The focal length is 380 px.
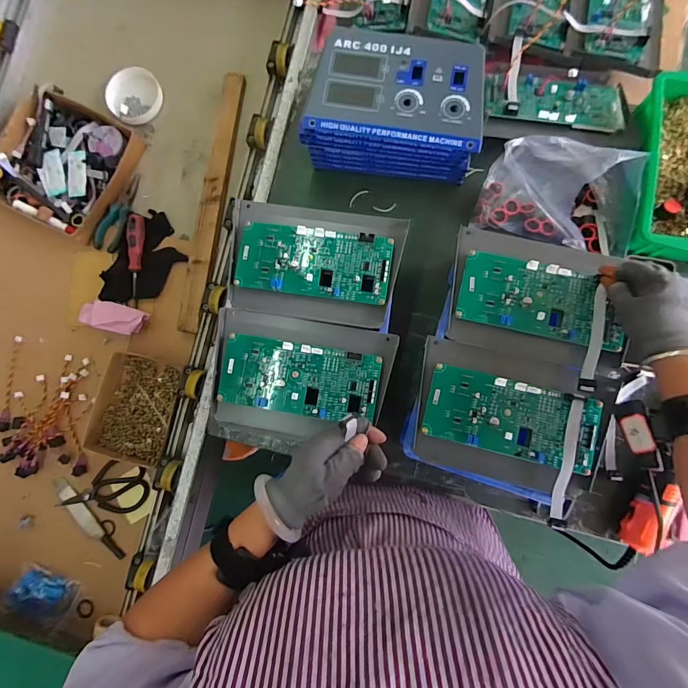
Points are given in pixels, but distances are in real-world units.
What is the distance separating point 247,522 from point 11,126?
0.856m

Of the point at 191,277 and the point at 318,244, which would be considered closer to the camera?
the point at 318,244

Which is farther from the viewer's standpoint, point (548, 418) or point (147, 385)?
point (147, 385)

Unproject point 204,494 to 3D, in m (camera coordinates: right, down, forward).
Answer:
(-0.231, 0.249, 0.635)

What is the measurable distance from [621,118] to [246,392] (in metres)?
0.668

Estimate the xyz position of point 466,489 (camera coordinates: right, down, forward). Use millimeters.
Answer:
(175, 208, 549)

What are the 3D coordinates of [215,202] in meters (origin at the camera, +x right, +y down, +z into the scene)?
(-0.228, -0.250, 0.679)

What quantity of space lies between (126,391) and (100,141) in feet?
1.510

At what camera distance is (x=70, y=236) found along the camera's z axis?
26.68 inches

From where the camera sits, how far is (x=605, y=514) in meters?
0.538

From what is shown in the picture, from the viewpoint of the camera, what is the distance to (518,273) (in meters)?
0.473

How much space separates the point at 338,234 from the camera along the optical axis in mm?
493

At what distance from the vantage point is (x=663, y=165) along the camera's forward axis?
20.36 inches

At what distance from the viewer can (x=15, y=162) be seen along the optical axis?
2.363 ft

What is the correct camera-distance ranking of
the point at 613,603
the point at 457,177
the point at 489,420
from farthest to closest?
1. the point at 457,177
2. the point at 489,420
3. the point at 613,603

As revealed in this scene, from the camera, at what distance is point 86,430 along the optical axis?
64.3 centimetres

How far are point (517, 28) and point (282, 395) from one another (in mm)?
663

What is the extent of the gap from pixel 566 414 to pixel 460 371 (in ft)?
0.428

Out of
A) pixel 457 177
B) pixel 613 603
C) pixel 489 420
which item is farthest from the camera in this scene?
pixel 457 177

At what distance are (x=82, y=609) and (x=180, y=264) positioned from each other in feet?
1.945

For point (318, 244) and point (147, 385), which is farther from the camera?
point (147, 385)

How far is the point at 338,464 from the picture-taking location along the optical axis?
0.357m

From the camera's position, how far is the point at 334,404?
47.1cm
